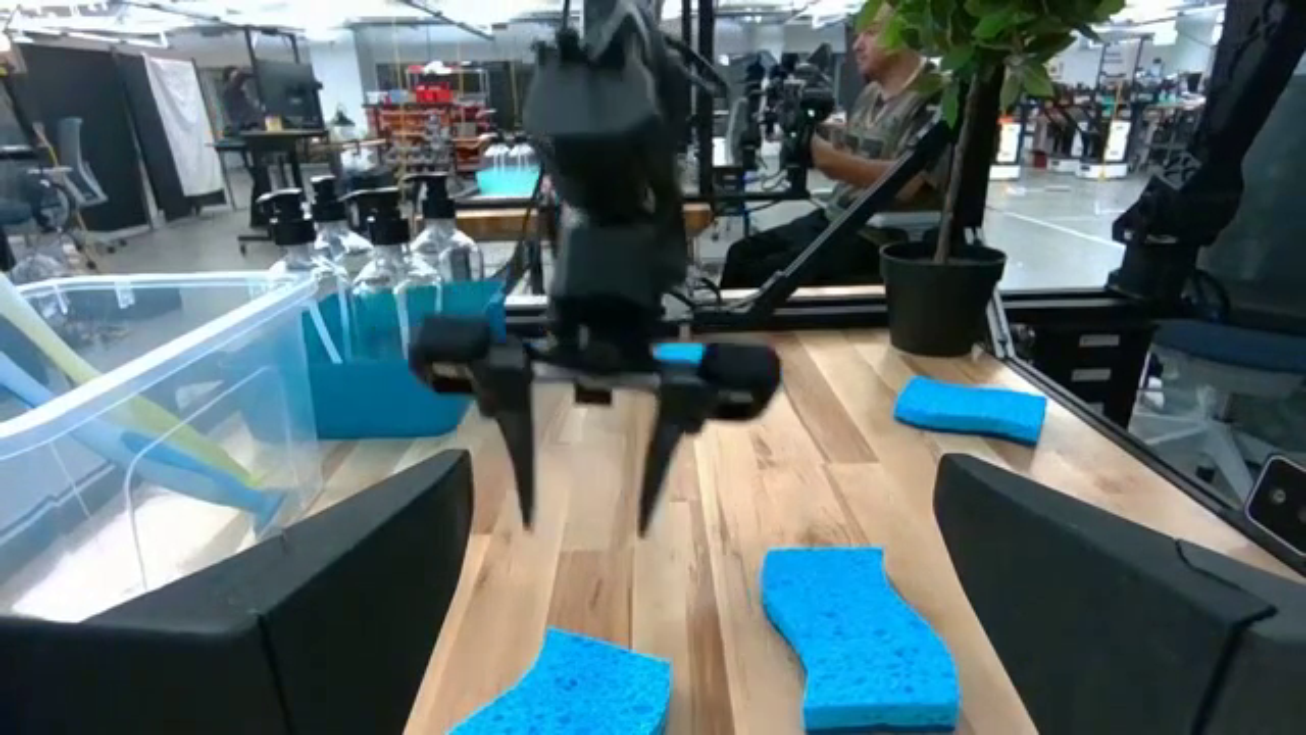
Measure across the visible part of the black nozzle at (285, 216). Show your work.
True span ≈ 4.3 cm
Endpoints: (275, 190), (296, 243)
Span in pixels = √((296 - 275)² + (243 - 190)²) = 57 px
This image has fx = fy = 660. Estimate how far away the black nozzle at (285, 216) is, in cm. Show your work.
Depth = focal length × true span / span in pixels = 660 × 4.3 / 57 = 49.8 cm
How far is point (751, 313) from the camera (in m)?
0.782
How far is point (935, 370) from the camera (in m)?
0.656
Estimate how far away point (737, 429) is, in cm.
54.3
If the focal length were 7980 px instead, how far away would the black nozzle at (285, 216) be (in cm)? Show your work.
Depth = focal length × true span / span in pixels = 7980 × 4.3 / 57 = 602.0 cm
